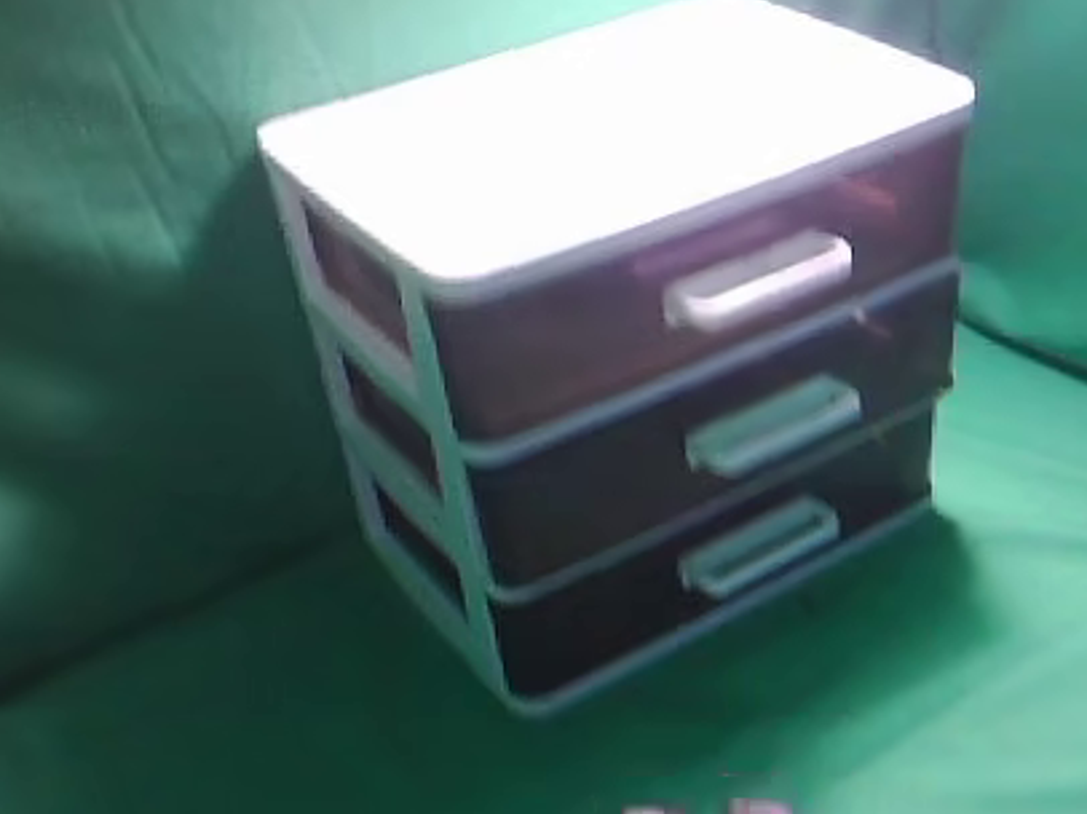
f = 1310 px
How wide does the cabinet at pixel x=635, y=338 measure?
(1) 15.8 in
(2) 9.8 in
(1) 15.8 in
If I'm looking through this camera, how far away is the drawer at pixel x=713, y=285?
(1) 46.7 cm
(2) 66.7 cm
(2) 66.7 cm
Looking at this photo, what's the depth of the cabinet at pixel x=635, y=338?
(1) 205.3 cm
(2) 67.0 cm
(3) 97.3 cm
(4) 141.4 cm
(2) 67.0 cm
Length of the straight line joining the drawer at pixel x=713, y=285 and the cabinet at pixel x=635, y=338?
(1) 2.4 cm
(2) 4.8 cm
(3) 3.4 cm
(2) 4.8 cm
